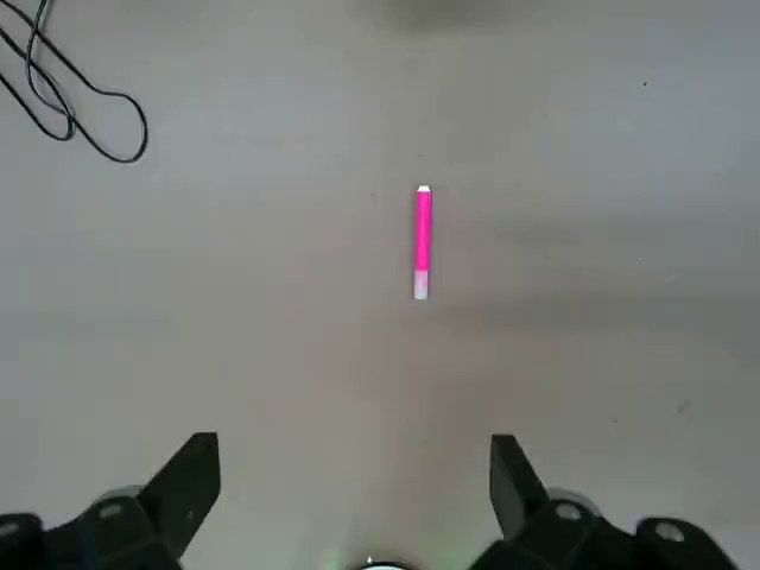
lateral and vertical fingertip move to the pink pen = right 49mm; up 61mm
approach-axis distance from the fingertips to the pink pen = 399mm
